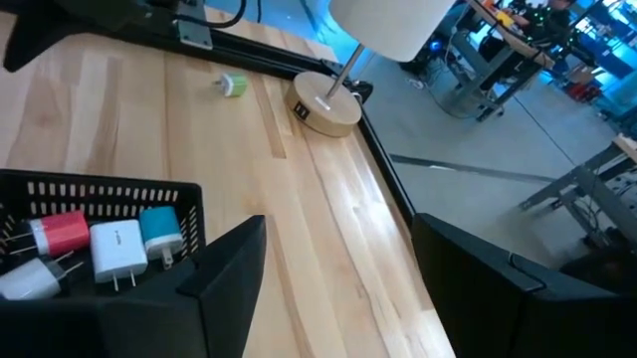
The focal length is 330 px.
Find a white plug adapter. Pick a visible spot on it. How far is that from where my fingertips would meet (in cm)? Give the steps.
Where the fingertips would meet: pixel (348, 232), depth ≈ 10.9 cm
White plug adapter: pixel (117, 253), depth ≈ 27.2 cm
Forward = object depth - fingertip depth = 27.2 - 10.9 = 16.3 cm
Right of the fingertips ≈ -17.8 cm
Down from the fingertips ≈ 4.6 cm
Straight-line distance = √(forward² + right² + down²) = √(16.3² + (-17.8)² + 4.6²) = 24.6 cm
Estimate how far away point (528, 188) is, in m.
3.01
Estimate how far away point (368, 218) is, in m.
0.49
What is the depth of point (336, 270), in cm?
40.4
